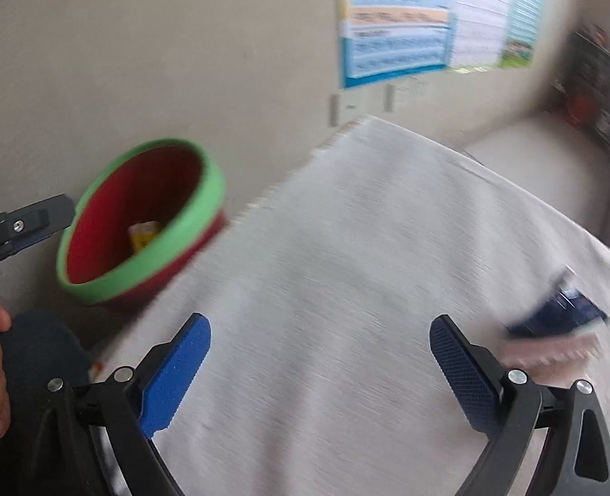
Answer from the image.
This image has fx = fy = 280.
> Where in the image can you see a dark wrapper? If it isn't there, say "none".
(555,312)
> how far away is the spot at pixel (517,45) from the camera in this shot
26.0 in
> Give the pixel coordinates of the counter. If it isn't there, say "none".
(342,253)
